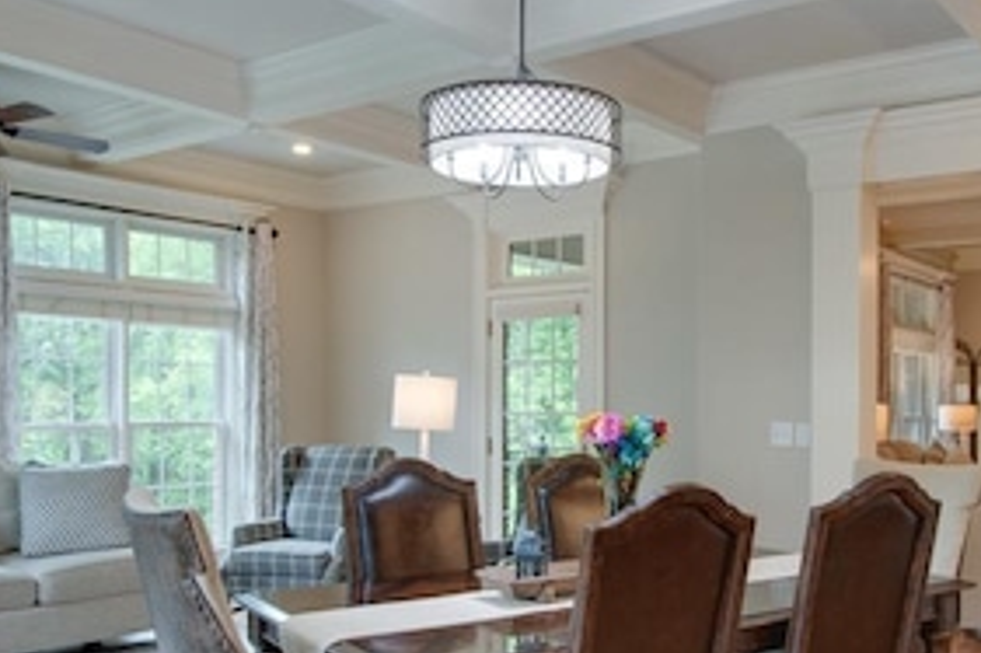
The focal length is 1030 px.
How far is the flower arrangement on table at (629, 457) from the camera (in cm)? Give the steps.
Edge pixels: (611, 412), (611, 516)
Actual size ~ 29.7 cm
Apparent size = 516 - 412 = 104 px
Distance = focal length * actual size / apparent size = 1030 * 29.7 / 104 = 294.1 cm
